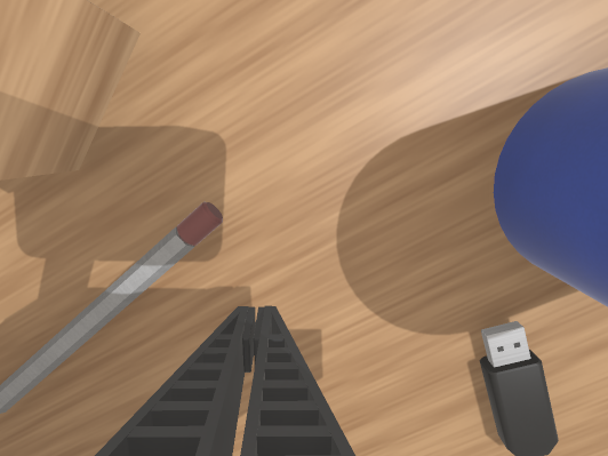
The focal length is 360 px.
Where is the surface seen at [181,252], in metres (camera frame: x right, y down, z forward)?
(-0.040, 0.008, 0.118)

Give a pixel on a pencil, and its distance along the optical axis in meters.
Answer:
(102, 310), 0.122 meters

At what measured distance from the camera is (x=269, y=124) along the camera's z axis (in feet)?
0.376

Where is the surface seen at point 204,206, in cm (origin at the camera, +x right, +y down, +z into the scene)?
(-3.2, -0.7, 11.4)

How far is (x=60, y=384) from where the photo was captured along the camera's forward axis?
140mm

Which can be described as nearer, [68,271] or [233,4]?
[233,4]

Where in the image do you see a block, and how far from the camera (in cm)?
[12,68], 7.5 cm

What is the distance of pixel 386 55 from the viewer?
0.357 feet

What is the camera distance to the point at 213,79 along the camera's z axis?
4.40 inches

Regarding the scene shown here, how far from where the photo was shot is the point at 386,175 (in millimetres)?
117

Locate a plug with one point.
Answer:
[518, 392]

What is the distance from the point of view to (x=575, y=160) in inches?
3.23

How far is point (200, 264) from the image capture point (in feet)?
0.415

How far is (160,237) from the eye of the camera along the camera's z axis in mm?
125

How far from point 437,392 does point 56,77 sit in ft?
0.504

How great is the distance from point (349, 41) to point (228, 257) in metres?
0.079

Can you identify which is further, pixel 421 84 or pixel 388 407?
pixel 388 407

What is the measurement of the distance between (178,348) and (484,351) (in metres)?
0.109

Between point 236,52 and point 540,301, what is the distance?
0.419 ft

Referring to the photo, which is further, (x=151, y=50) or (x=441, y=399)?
(x=441, y=399)
